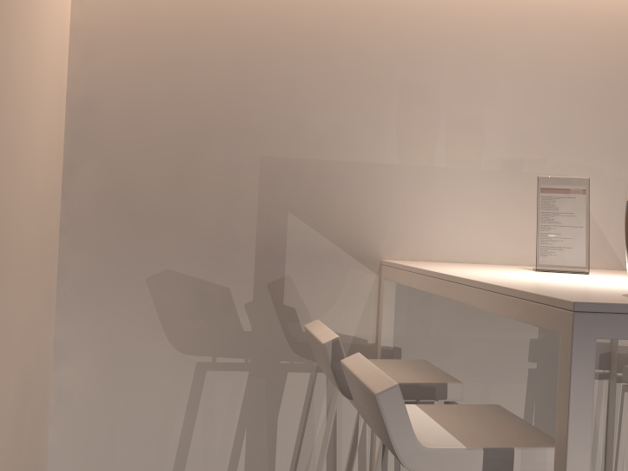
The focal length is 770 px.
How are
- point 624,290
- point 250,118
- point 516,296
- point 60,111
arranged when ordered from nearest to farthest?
point 516,296 → point 624,290 → point 60,111 → point 250,118

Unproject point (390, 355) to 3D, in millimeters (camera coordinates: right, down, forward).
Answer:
(287, 453, 2924)

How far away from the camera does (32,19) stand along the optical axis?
215 cm

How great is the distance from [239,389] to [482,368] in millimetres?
948

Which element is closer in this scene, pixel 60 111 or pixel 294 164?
pixel 60 111

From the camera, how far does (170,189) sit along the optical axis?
9.29 ft

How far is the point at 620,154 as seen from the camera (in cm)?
310

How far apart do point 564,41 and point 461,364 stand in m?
1.33

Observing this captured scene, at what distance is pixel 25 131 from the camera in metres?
2.14

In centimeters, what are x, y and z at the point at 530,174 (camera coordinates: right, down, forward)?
(85, -24, 305)

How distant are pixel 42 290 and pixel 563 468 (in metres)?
1.73

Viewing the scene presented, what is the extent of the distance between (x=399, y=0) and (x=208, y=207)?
42.5 inches

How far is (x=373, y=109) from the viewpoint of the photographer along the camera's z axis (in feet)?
9.66

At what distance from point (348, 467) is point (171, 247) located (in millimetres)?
1035

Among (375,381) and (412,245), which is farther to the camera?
(412,245)

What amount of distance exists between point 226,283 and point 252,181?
396 millimetres

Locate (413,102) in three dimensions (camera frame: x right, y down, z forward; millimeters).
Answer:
(380, -513, 2967)

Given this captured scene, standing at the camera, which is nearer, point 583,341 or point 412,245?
point 583,341

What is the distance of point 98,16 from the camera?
2.78 meters

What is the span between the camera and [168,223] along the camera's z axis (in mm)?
2834

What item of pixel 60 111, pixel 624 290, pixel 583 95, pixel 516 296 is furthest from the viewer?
pixel 583 95

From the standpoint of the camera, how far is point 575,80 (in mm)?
3069

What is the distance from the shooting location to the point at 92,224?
9.15ft
